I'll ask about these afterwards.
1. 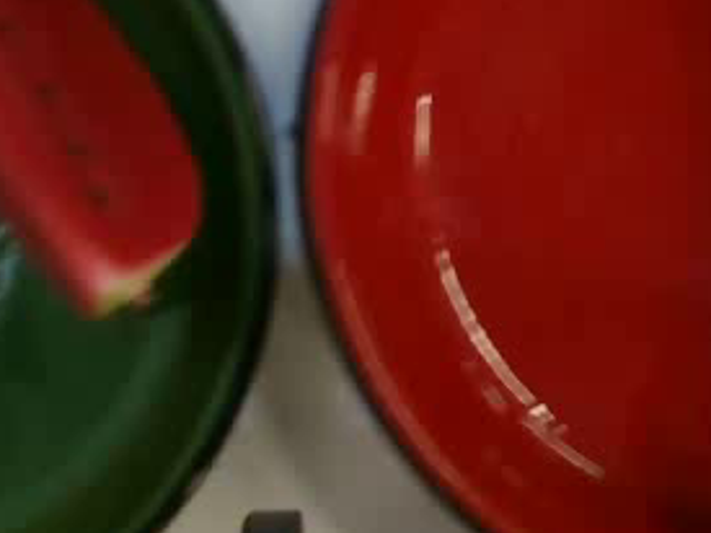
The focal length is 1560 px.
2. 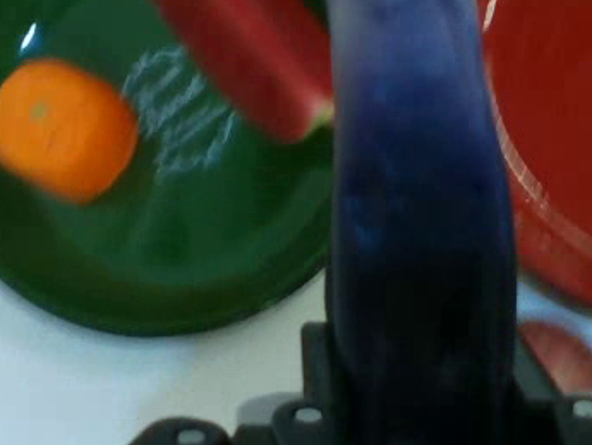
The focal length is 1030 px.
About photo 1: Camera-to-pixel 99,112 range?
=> 372 mm.
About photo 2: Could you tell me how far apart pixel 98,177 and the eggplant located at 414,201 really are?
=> 336 mm.
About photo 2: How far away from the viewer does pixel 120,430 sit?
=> 480 mm.
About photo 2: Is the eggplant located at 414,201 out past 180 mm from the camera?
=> No.
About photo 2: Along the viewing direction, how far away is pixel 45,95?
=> 443 mm.
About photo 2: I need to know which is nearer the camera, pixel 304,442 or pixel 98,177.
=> Pixel 304,442.
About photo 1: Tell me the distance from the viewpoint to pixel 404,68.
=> 404 mm.
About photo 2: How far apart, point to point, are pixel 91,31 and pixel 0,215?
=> 100 mm.
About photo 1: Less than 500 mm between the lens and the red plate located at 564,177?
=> Yes.
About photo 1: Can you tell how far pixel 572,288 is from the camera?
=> 403 mm.
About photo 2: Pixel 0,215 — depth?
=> 486 mm.
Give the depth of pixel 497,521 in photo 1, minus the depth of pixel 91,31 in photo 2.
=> -131 mm.
